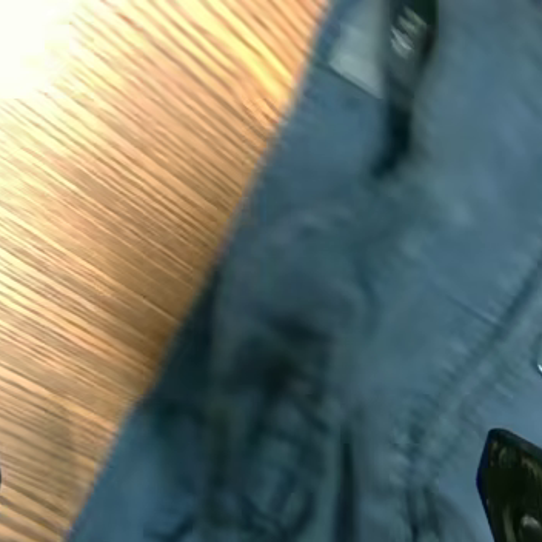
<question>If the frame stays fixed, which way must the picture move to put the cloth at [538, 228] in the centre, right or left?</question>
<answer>Left.</answer>
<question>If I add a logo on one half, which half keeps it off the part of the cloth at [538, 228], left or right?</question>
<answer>Left.</answer>
